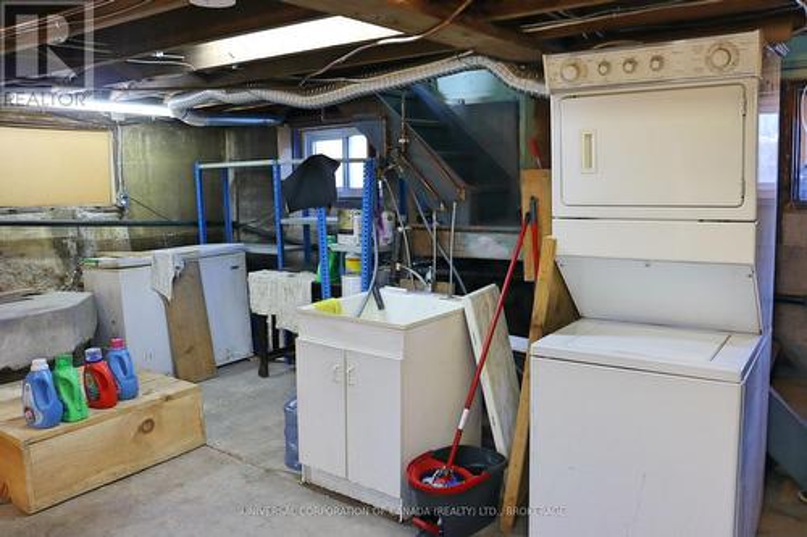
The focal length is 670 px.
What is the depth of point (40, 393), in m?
2.990
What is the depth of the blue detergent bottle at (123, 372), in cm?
336.3
